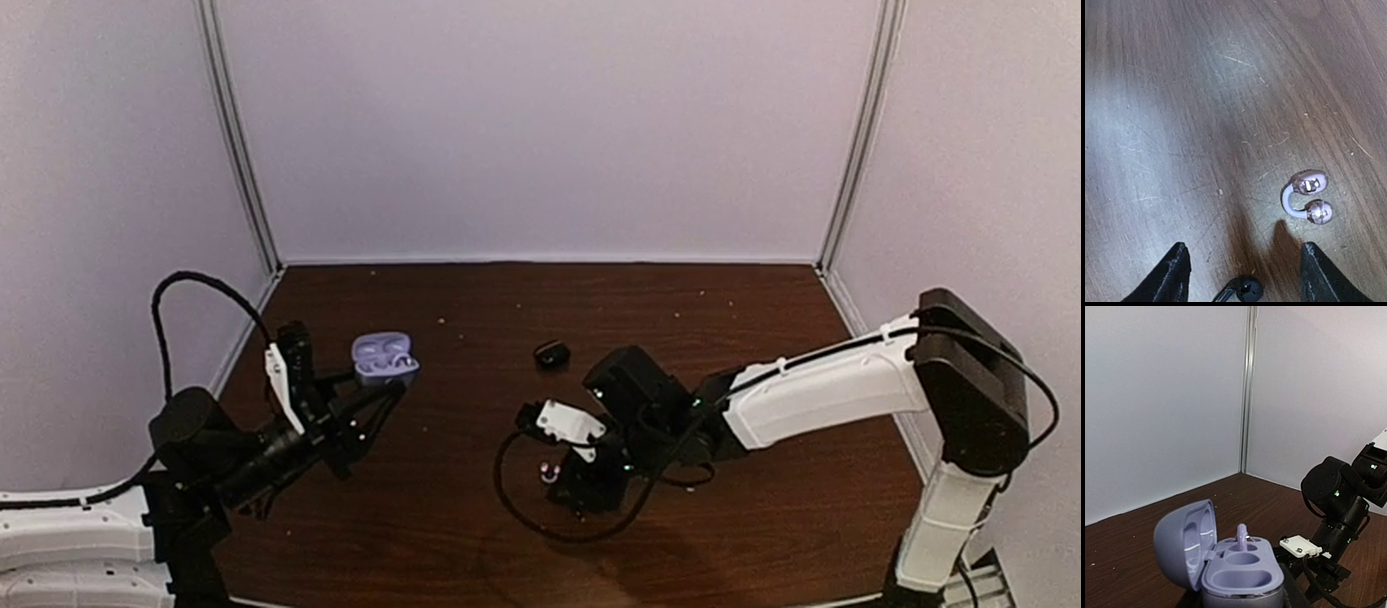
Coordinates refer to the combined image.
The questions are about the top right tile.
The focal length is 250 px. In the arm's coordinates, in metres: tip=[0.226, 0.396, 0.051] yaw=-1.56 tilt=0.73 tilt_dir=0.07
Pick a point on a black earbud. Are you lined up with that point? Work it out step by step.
Black earbud: pixel (1246, 288)
Where the gripper would land, going straight down: (1248, 241)
Gap right in the picture ≈ -0.001 m
Gap up in the picture ≈ -0.024 m
Picture right, in the arm's axes = (cos(yaw), sin(yaw)) = (cos(-1.56), sin(-1.56)) = (0.011, -1.000)
Picture up, in the arm's axes = (-sin(yaw), cos(yaw)) = (1.000, 0.011)
Move = gap right × picture right + gap up × picture up = -0.001 × (0.011, -1.000) + (-0.024) × (1.000, 0.011) = (-0.024, 0.001) m
Goal = tip + move = (0.226, 0.396) + (-0.024, 0.001) = (0.202, 0.397) m
Length of the move = √((-0.024)² + 0.001²) = 0.024 m
Lined up (within 0.02 m)? 0.024 ≥ 0.02, so no
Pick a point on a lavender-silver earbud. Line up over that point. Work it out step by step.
Lavender-silver earbud: pixel (1320, 212)
Where the gripper would land, going straight down: (1248, 241)
Gap right in the picture ≈ 0.040 m
Gap up in the picture ≈ 0.016 m
Picture right, in the arm's axes = (cos(yaw), sin(yaw)) = (cos(-1.56), sin(-1.56)) = (0.011, -1.000)
Picture up, in the arm's axes = (-sin(yaw), cos(yaw)) = (1.000, 0.011)
Move = gap right × picture right + gap up × picture up = 0.040 × (0.011, -1.000) + 0.016 × (1.000, 0.011) = (0.016, -0.040) m
Goal = tip + move = (0.226, 0.396) + (0.016, -0.040) = (0.242, 0.356) m
Length of the move = √(0.016² + (-0.040)²) = 0.043 m
Lined up to begin with (within 0.02 m)? 0.043 ≥ 0.02, so no
